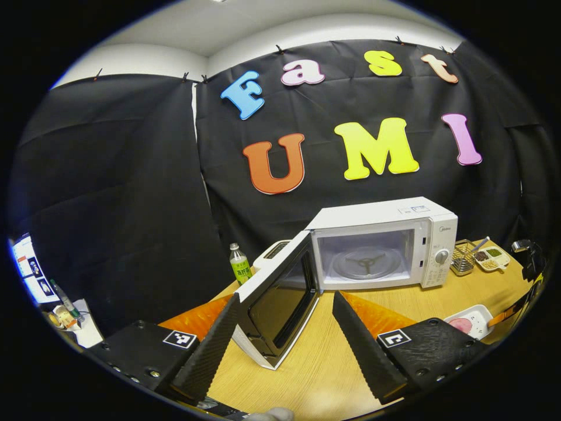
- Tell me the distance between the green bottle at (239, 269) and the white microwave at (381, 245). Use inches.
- 19.3 inches
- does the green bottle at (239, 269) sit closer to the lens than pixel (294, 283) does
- no
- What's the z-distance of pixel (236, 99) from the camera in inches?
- 31.9 inches
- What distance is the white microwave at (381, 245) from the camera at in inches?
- 22.7 inches
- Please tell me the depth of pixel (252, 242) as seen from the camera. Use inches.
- 36.2 inches
